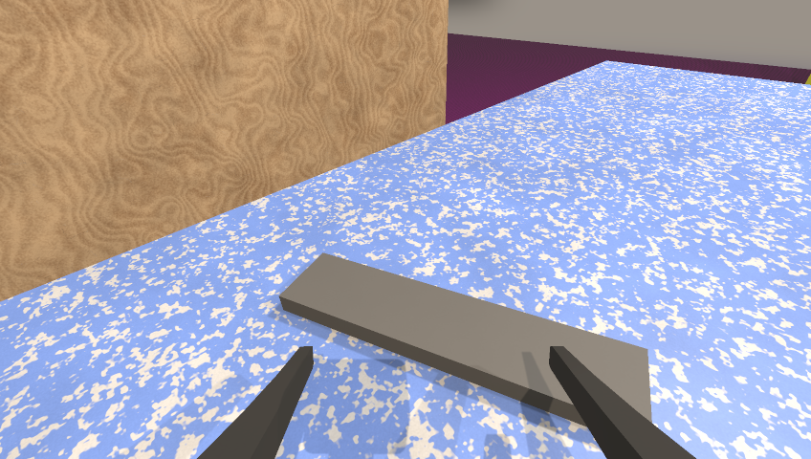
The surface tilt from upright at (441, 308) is 90 degrees.
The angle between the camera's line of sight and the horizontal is 35 degrees.
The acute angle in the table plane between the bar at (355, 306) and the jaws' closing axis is 25 degrees.
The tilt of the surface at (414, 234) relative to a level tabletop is 0 degrees.
